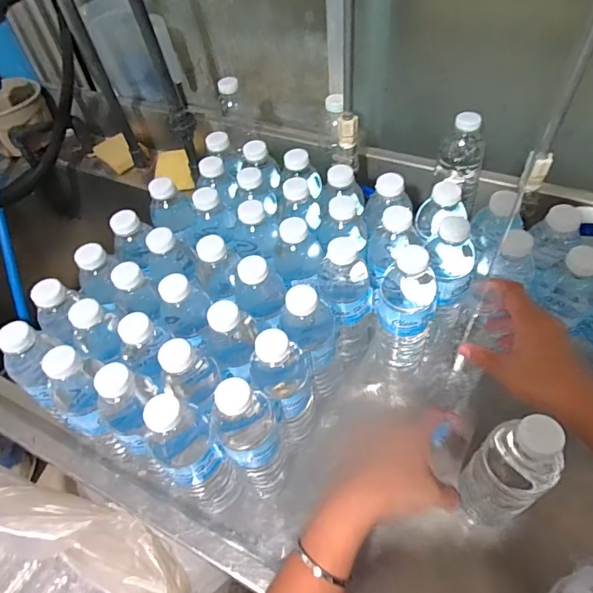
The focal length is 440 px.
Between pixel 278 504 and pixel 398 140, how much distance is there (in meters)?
0.625

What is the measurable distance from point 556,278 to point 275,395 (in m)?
0.328

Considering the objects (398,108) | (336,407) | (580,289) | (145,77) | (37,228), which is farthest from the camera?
(37,228)

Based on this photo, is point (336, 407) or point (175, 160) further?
point (175, 160)

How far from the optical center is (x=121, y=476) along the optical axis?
548 millimetres

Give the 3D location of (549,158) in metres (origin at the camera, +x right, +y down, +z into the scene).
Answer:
(0.298, -0.162, 0.524)

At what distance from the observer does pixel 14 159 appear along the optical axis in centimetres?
101.0

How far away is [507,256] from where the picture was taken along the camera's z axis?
465mm

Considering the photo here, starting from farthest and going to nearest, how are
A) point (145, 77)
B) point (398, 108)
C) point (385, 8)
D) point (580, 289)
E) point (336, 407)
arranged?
point (145, 77)
point (398, 108)
point (385, 8)
point (336, 407)
point (580, 289)

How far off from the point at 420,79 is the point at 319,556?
69.3 cm

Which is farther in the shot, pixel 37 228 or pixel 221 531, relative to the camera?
pixel 37 228

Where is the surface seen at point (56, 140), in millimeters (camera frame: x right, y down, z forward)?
(-486, -315, 899)

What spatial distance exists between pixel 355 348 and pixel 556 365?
10.65 inches

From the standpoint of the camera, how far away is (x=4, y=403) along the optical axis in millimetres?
620

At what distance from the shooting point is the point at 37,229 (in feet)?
3.485

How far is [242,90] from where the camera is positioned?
91.6 centimetres

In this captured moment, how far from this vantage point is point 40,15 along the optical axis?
101.8cm

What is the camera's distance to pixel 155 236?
506 millimetres

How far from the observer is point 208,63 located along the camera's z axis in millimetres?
915

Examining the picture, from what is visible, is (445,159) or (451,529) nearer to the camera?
(451,529)

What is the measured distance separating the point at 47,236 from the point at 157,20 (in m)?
0.582

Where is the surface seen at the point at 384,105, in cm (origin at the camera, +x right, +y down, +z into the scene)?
(15.1, -32.8, 76.4)

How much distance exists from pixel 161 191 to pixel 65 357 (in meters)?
0.245
